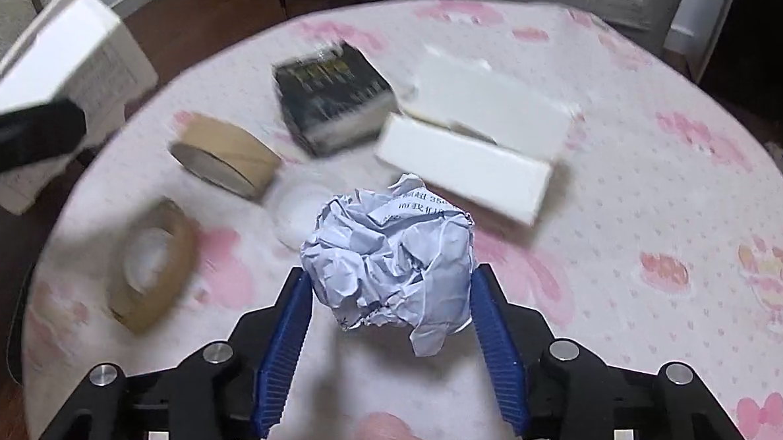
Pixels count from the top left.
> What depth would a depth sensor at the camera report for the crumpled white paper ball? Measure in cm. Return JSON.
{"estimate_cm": 11}
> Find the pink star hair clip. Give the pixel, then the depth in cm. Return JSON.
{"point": null, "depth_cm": null}
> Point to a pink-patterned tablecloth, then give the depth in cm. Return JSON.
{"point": [688, 252], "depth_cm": 16}
